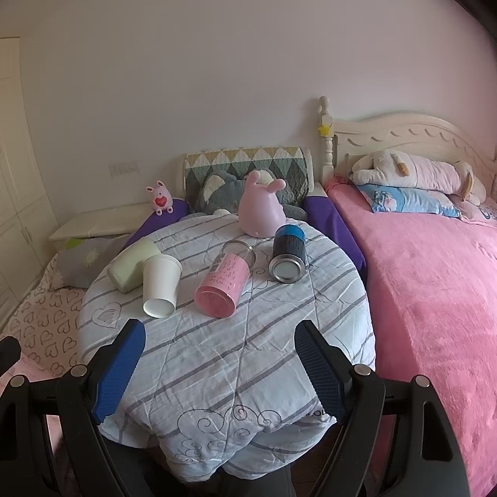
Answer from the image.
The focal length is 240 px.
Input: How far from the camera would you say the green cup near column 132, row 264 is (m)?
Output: 0.428
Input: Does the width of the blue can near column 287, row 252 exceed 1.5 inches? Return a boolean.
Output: True
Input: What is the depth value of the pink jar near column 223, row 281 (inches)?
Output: 13.9
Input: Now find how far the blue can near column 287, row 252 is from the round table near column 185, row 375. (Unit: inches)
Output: 9.9
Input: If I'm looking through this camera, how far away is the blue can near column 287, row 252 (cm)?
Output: 38.7
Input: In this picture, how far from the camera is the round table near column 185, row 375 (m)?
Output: 0.289
